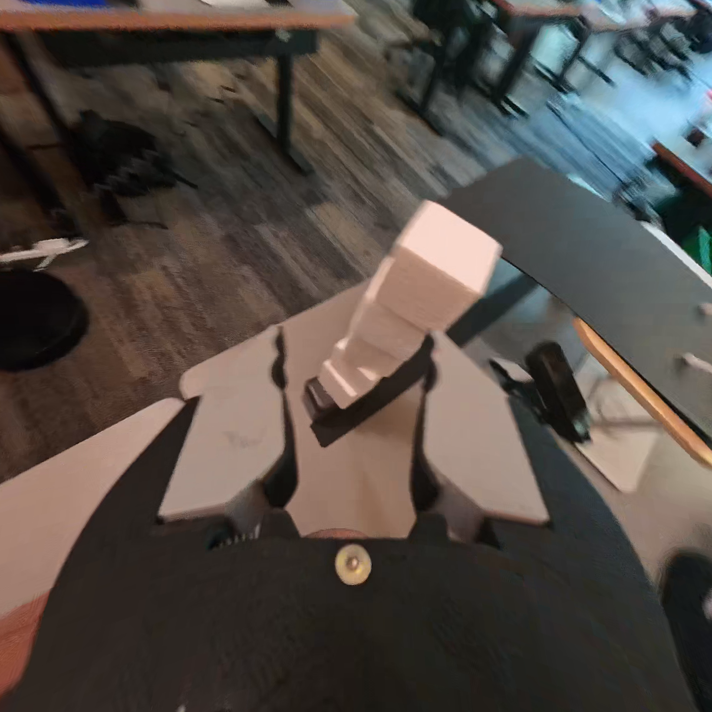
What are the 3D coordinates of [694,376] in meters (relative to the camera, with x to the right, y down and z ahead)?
(0.406, 0.025, 0.358)

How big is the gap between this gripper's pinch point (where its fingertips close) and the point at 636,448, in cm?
63.5

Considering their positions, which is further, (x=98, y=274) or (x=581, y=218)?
(x=98, y=274)

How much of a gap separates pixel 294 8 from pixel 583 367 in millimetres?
1531

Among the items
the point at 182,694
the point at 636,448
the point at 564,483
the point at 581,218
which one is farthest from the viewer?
the point at 636,448

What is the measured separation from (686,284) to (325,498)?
59.5cm

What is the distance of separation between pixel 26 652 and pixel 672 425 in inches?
21.66

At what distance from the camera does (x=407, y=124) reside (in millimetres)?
2317

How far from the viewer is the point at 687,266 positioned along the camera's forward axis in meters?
0.459

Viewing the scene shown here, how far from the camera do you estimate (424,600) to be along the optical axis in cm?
4.6

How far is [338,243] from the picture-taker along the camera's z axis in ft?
5.334

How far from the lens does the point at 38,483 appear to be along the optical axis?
34.5 cm

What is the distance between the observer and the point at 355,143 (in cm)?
205.1

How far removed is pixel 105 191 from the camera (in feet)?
3.788

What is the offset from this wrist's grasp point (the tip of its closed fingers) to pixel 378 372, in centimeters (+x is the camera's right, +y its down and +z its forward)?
(2.1, 3.0, 12.2)

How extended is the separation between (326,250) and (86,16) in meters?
1.025

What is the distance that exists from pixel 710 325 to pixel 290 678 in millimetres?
628

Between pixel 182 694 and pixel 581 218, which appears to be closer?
pixel 182 694

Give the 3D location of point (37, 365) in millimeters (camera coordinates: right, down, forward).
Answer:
(-1100, 31, 1033)

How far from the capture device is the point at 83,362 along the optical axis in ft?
3.541

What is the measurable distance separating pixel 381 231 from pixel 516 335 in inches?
53.85

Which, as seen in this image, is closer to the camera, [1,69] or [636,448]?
[636,448]

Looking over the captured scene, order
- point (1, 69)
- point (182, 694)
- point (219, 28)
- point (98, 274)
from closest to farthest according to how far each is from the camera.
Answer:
point (182, 694), point (219, 28), point (98, 274), point (1, 69)

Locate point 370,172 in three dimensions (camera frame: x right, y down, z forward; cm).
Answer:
(9.4, -120.2, 195.7)

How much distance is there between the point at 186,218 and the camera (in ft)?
4.760

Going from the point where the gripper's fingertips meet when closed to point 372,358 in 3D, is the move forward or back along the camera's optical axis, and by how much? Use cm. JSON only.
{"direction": "forward", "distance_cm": 10.4}

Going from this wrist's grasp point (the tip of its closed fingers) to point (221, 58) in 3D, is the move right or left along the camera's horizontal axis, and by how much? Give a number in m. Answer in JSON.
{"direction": "left", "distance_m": 0.480}
